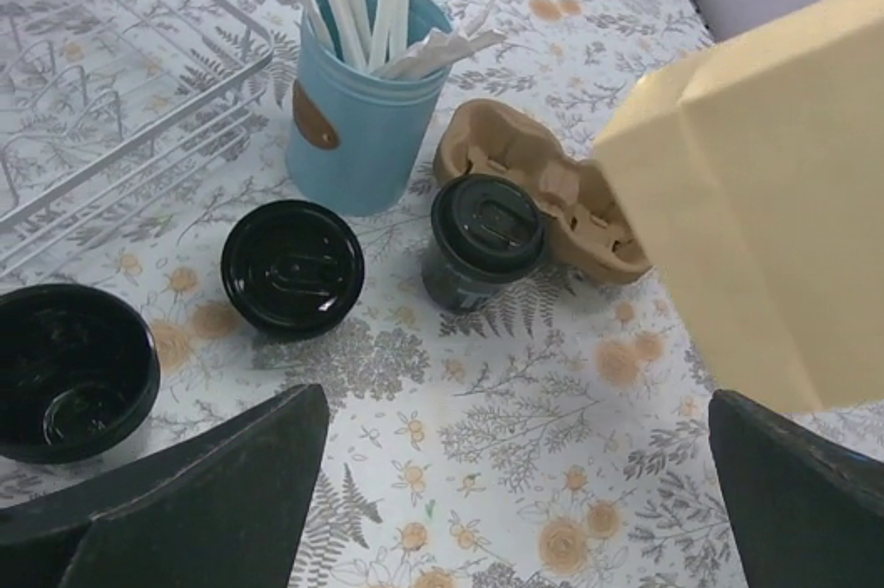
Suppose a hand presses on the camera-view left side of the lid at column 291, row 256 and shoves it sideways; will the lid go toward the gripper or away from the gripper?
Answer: toward the gripper
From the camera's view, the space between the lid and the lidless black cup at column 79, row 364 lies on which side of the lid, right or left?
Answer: left
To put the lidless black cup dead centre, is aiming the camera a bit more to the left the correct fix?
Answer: yes
